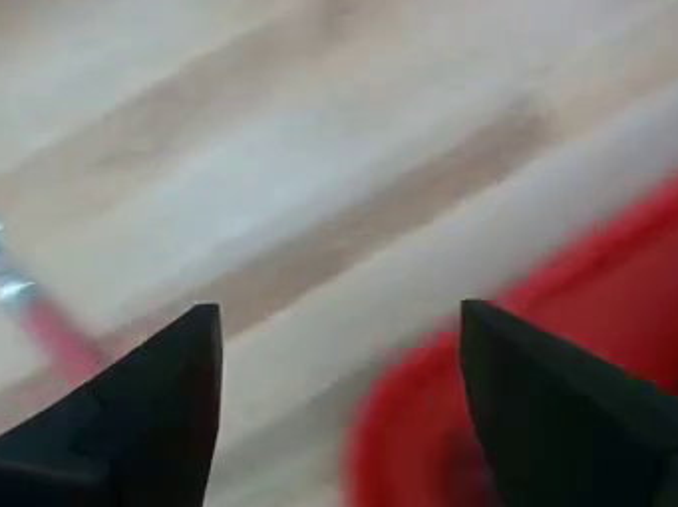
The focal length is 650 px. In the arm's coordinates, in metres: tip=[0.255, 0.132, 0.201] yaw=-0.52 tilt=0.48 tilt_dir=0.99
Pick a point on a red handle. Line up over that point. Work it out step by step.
Red handle: pixel (78, 358)
Going straight down, the gripper lands at: (290, 313)
Gap right in the image ≈ -0.104 m
Gap up in the image ≈ -0.022 m
Image right, in the arm's axes = (cos(yaw), sin(yaw)) = (cos(-0.52), sin(-0.52)) = (0.868, -0.497)
Image up, in the arm's axes = (-sin(yaw), cos(yaw)) = (0.497, 0.868)
Move = gap right × image right + gap up × image up = -0.104 × (0.868, -0.497) + (-0.022) × (0.497, 0.868) = (-0.101, 0.033) m
Target = tip + move = (0.255, 0.132) + (-0.101, 0.033) = (0.154, 0.165) m
Distance to move = √((-0.101)² + 0.033²) = 0.106 m
Already lined up (within 0.02 m)? 0.106 ≥ 0.02, so no
